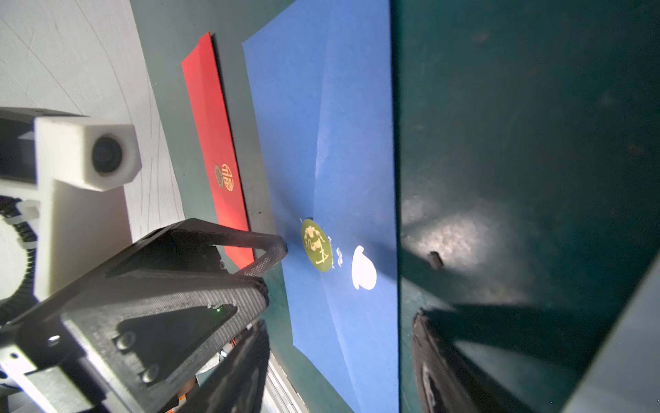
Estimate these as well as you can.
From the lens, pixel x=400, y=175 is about 3.4 inches away.
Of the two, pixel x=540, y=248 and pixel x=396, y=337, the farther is pixel x=396, y=337.
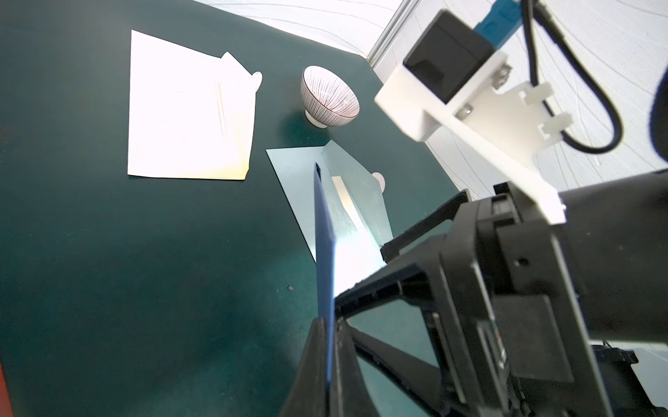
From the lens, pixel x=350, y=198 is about 14.5 inches away.
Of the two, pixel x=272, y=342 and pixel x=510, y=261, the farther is pixel x=272, y=342.
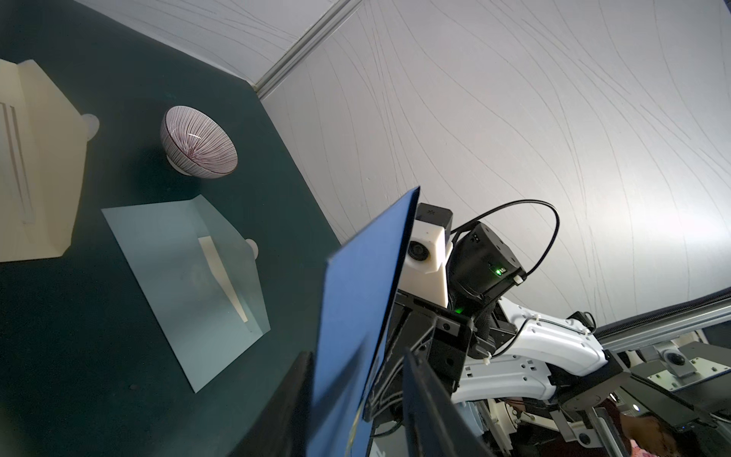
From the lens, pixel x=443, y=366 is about 8.7 inches away.
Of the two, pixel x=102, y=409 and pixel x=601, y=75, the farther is pixel x=601, y=75.
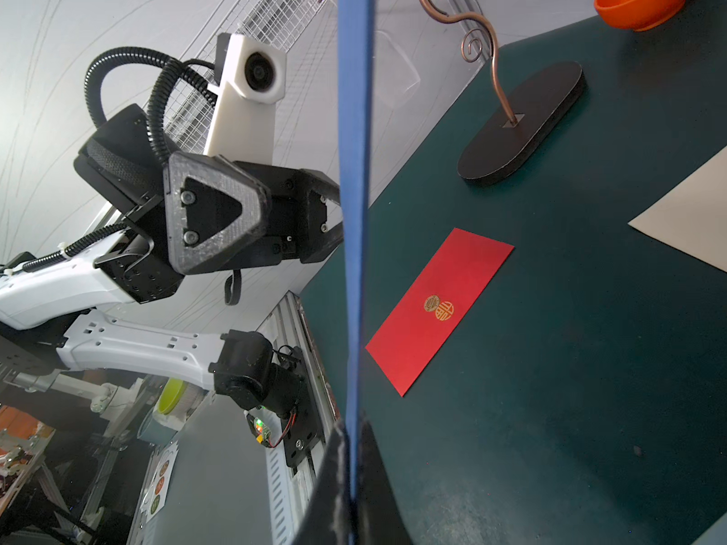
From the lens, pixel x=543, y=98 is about 17.7 inches away.
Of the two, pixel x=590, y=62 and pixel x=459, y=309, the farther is pixel x=590, y=62.
